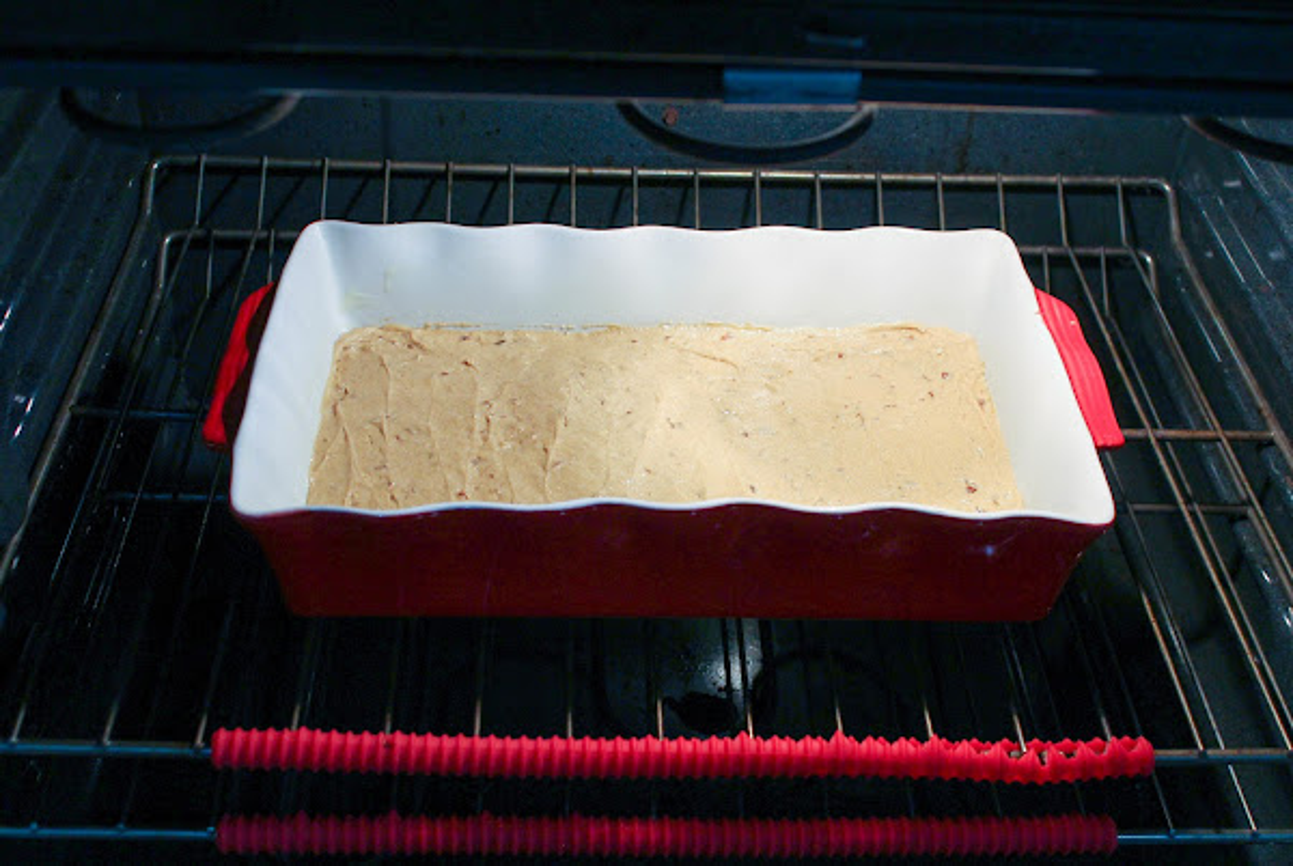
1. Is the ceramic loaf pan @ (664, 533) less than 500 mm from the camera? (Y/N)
N
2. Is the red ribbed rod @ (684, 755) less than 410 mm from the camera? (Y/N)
N
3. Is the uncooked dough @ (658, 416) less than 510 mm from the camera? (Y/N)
N
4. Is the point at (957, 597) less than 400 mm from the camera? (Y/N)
N
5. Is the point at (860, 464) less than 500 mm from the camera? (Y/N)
N
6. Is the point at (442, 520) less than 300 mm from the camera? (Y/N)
N
